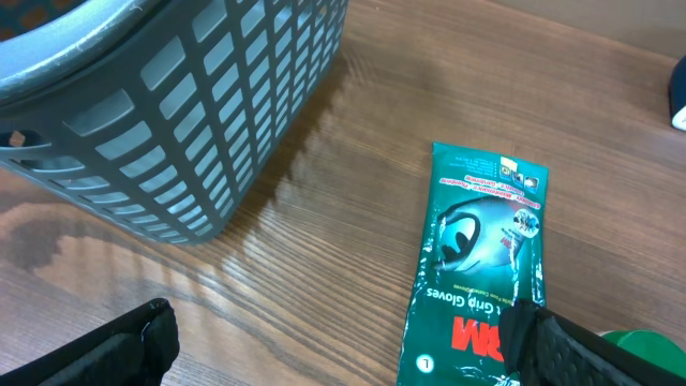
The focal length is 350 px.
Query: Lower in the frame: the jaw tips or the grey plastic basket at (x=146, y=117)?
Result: the jaw tips
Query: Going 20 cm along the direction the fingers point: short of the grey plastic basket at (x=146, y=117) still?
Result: nope
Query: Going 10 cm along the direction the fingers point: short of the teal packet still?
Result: yep
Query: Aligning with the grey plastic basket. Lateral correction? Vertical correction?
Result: left 9.4 cm and up 3.2 cm
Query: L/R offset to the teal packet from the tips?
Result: right 13.9 cm
